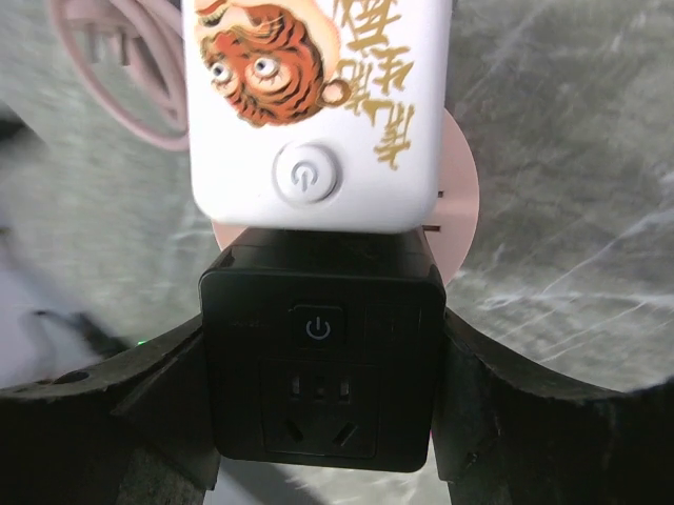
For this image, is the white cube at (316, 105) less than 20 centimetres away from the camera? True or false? true
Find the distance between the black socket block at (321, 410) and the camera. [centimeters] 10.5 centimetres
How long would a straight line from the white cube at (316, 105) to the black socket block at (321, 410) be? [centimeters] 7.3 centimetres
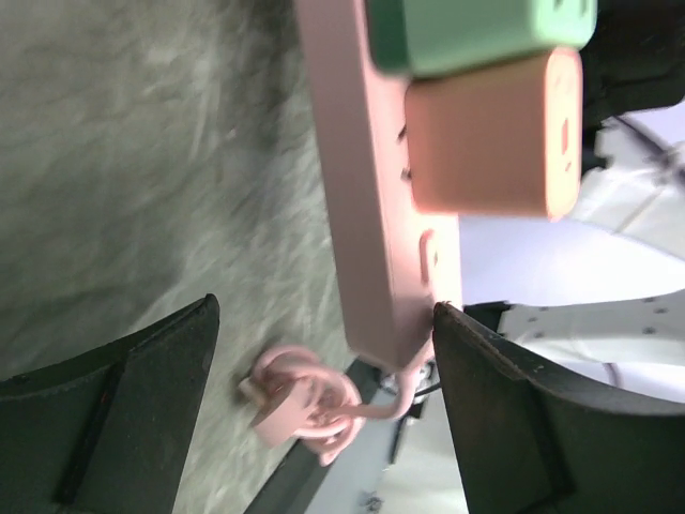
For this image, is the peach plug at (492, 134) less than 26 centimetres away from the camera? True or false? true
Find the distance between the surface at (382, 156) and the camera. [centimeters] 11.7 centimetres
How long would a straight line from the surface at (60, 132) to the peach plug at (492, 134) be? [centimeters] 11.2 centimetres
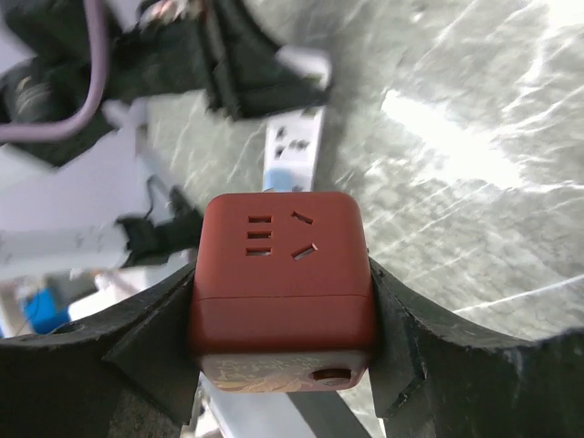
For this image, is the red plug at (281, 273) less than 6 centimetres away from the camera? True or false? false
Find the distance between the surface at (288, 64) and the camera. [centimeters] 28.9 centimetres
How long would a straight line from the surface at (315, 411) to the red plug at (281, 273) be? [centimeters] 48.3 centimetres
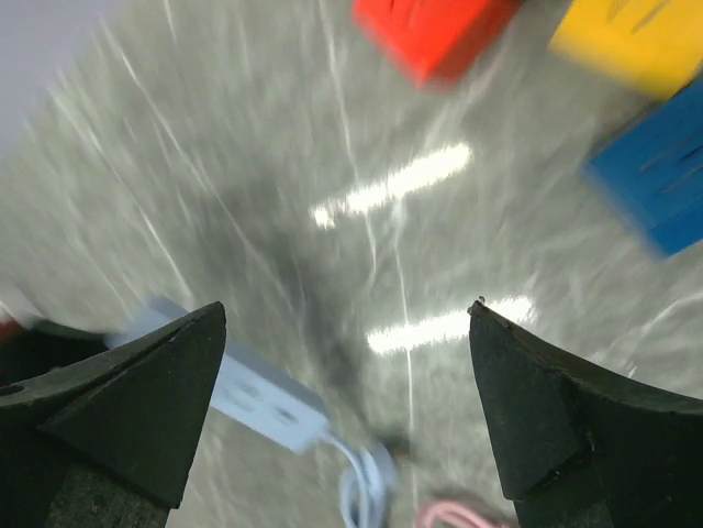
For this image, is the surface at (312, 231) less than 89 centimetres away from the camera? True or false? true
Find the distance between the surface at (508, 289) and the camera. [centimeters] 30.3 centimetres
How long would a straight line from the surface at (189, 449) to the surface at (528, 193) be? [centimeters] 24.3 centimetres
